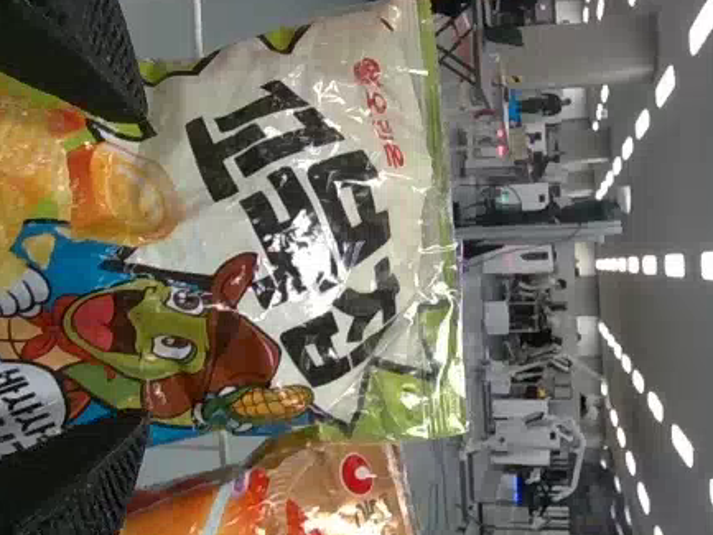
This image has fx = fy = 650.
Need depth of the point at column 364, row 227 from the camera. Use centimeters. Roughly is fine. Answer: That's 22 centimeters.
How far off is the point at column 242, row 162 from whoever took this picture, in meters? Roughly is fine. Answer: 0.21 meters, roughly.
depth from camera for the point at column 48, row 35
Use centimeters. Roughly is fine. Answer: Around 13 centimeters.
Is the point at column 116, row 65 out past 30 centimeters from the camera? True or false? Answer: False
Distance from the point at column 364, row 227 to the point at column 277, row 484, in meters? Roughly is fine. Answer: They're about 0.10 meters apart.
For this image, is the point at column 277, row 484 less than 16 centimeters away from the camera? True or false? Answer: False
